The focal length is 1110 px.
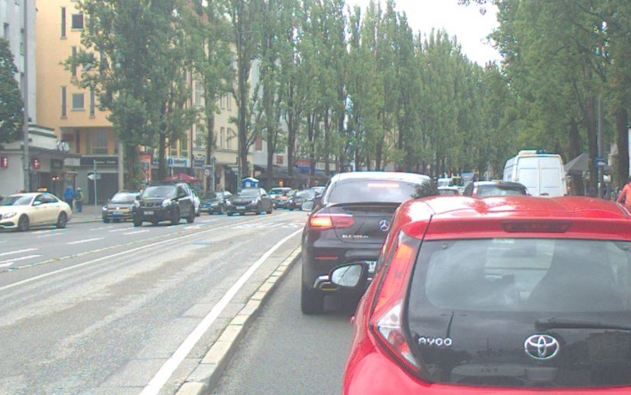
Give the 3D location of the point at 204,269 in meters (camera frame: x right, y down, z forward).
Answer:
(-1.81, 1.13, 18.53)

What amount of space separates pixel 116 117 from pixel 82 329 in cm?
6683

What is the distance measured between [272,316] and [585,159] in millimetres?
46154

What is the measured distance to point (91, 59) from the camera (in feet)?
251

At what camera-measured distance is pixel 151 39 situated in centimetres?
7611

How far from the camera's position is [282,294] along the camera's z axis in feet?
49.8

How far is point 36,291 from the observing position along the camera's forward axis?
1521 centimetres

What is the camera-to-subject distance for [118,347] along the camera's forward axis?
9.91 meters

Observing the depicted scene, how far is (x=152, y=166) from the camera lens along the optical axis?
7941cm

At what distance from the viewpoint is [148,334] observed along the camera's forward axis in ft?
34.8

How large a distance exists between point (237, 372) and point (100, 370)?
1.08m

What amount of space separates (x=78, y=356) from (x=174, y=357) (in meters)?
0.88

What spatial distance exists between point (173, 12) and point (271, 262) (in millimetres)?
63076

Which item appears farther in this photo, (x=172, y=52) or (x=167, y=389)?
(x=172, y=52)

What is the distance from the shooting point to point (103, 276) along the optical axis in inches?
687

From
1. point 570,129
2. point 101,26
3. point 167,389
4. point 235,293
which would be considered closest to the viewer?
point 167,389

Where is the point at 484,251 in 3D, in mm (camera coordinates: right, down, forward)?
(829, 253, 5425)

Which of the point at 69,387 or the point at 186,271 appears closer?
the point at 69,387

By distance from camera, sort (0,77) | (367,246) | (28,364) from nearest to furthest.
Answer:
(28,364)
(367,246)
(0,77)

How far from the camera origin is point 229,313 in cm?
1228

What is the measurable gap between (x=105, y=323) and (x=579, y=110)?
44823mm

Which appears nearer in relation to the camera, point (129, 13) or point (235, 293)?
point (235, 293)

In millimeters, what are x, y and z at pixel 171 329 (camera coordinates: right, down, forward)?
(-1388, 1222, 10943)
